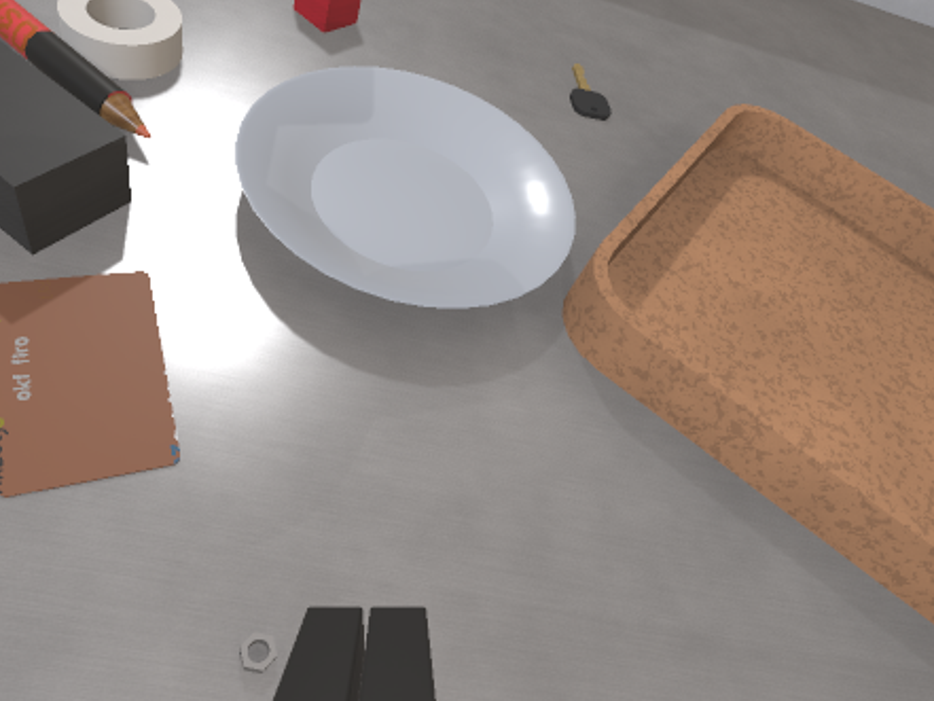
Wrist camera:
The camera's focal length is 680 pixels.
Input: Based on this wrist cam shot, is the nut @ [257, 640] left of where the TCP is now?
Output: yes
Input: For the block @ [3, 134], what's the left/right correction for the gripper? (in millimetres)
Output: Best guess: 146 millimetres left.
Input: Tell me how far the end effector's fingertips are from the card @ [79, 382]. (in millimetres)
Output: Around 170 millimetres, I'd say.
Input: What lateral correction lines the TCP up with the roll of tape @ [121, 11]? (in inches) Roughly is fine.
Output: About 6 inches left, I think.
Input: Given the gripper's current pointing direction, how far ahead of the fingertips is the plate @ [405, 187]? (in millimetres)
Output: Approximately 246 millimetres.
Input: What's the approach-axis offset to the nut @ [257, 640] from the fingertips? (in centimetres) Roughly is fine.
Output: 8 centimetres from the fingertips.
